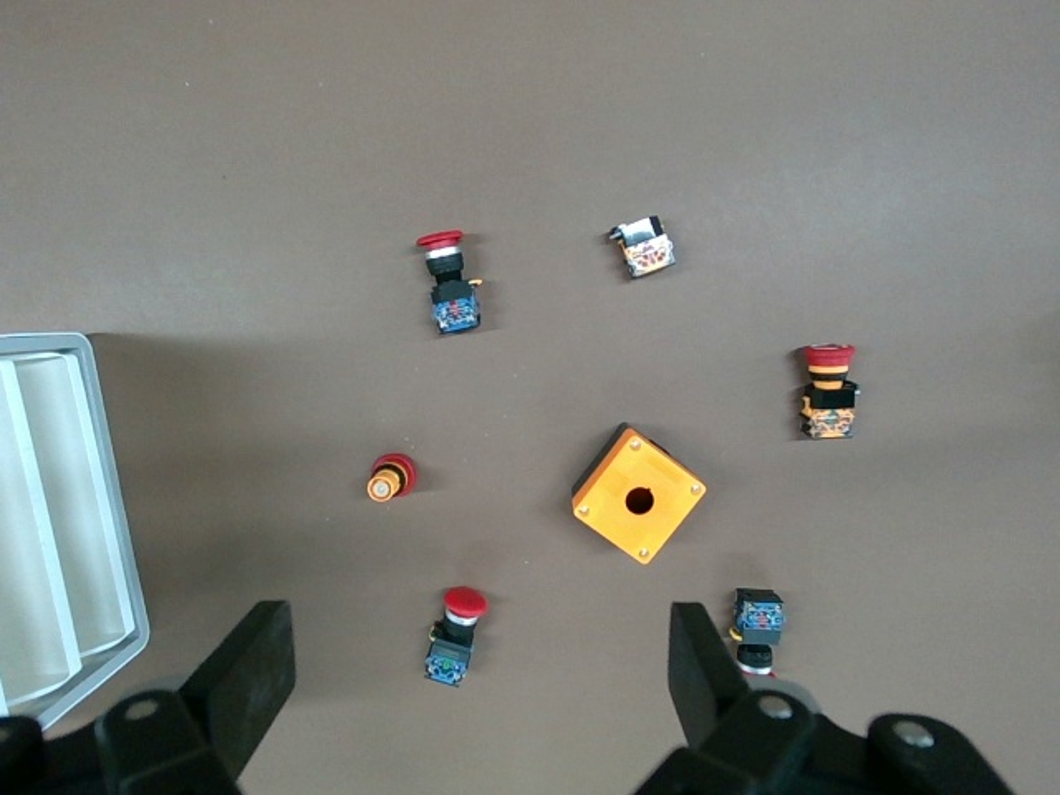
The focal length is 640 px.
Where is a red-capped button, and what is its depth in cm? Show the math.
Pixel: (466, 603)
Edges: (444, 602), (487, 602)
Span in the image = 487 - 444 = 43 px
Physical span ≈ 3.7 cm
Distance from the camera = focal length × physical span / span in the image = 640 × 3.7 / 43 = 55.1 cm
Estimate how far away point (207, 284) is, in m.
0.535
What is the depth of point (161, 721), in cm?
10.2
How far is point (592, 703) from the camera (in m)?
0.582
